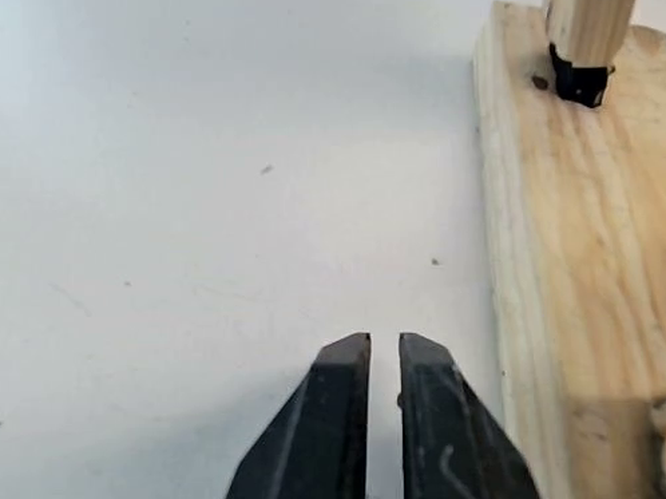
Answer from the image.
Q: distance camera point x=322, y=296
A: 12.5 cm
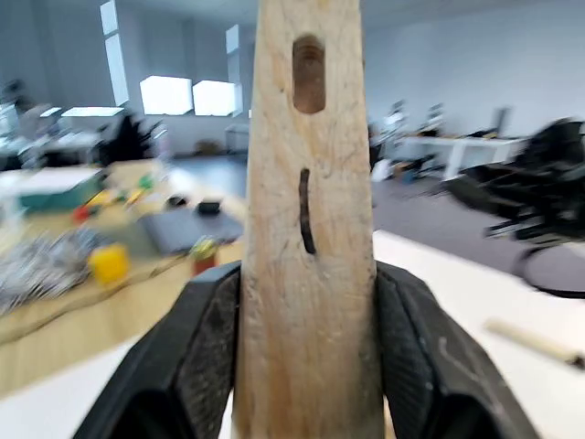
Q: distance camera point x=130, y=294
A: 53.2 cm
